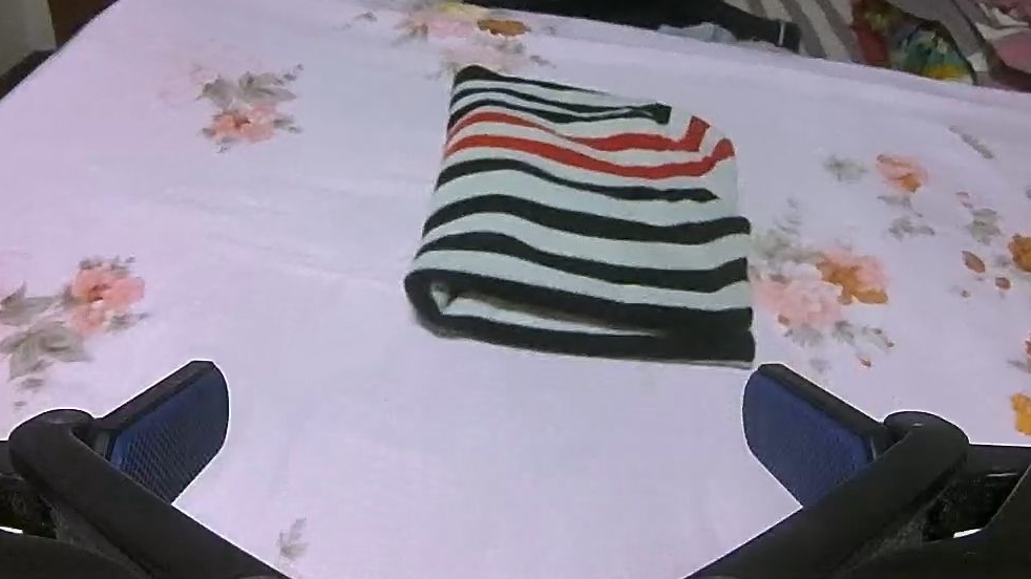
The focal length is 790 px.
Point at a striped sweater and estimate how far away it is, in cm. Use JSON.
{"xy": [585, 224], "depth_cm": 54.1}
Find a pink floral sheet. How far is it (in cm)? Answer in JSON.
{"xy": [212, 177], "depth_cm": 61.3}
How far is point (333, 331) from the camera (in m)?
0.49
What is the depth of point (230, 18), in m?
0.82
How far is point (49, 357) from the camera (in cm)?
44.4
